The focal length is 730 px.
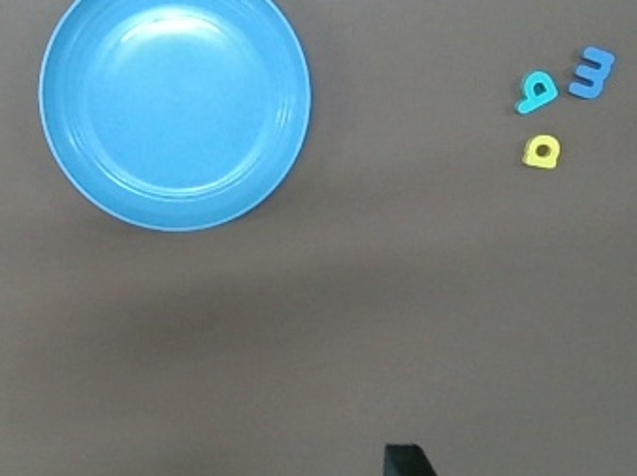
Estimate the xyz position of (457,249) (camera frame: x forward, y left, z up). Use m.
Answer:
(0.598, -0.107, -0.008)

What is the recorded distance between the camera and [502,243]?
602 mm

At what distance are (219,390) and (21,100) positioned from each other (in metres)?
0.28

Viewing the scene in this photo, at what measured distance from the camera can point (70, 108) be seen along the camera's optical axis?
515 mm

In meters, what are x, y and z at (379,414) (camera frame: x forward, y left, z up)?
(0.628, -0.049, -0.146)

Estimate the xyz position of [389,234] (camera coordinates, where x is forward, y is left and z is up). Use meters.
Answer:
(0.588, -0.054, 0.004)

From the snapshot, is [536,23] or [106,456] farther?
[106,456]

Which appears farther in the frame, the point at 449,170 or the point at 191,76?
the point at 449,170

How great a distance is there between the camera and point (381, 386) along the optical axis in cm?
62.2

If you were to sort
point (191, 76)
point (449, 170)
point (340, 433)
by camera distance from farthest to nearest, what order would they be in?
point (340, 433), point (449, 170), point (191, 76)

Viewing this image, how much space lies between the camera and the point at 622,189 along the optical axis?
60.3cm

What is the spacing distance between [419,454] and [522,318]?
493 millimetres

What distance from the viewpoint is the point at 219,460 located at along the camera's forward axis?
24.47 inches

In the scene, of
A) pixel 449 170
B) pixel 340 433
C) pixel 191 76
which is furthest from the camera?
pixel 340 433

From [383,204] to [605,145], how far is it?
176 mm

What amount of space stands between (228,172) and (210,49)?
92mm

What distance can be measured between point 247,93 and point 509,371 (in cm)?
31.4

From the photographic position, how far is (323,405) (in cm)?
62.0

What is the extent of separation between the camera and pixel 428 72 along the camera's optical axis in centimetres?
55.8

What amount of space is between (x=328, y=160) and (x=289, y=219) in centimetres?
5.5

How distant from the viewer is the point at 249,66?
0.53 m

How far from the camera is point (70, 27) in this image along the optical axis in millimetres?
495

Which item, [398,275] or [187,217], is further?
[398,275]
